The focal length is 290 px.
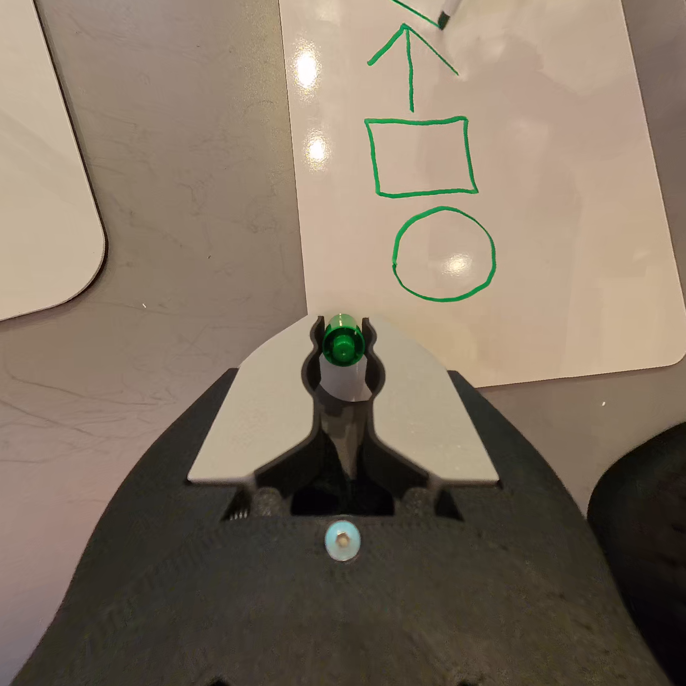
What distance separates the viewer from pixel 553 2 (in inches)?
7.36

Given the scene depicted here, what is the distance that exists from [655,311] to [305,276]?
0.21 meters

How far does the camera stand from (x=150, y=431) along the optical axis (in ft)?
0.44

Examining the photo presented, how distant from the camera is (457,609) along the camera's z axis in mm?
42

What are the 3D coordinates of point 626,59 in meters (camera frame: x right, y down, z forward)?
(0.187, -0.187, 0.190)

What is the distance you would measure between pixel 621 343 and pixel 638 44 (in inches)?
8.06

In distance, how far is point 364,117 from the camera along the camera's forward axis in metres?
0.16

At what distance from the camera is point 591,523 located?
154 mm

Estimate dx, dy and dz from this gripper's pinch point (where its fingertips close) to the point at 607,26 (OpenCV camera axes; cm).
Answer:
(17.4, -19.9, 4.8)

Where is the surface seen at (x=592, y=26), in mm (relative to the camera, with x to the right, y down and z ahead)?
(164, -208, 189)

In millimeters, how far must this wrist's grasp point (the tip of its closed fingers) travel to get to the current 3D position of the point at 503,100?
171

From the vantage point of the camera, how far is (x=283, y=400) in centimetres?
8.1

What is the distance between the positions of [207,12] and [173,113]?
0.06 metres

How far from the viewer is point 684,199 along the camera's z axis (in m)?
0.18

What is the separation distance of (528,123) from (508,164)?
32 millimetres

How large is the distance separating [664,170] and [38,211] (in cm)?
35.5

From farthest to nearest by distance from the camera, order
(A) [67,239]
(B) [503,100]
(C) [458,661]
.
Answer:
(B) [503,100]
(A) [67,239]
(C) [458,661]

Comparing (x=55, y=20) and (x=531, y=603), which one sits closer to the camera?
(x=531, y=603)

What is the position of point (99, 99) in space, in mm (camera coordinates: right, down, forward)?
(-122, -122, 144)

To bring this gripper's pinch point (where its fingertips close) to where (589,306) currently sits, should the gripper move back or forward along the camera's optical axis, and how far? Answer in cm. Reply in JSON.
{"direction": "forward", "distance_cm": 2.5}

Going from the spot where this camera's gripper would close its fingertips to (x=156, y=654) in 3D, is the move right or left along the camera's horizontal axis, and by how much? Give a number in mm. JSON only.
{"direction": "left", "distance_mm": 25}

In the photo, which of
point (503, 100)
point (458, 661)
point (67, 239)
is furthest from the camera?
point (503, 100)

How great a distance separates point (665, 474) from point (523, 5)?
0.29 m

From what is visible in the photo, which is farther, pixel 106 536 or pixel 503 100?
pixel 503 100

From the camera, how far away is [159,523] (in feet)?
0.18

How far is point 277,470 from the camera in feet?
0.21

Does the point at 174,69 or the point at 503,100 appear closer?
the point at 174,69
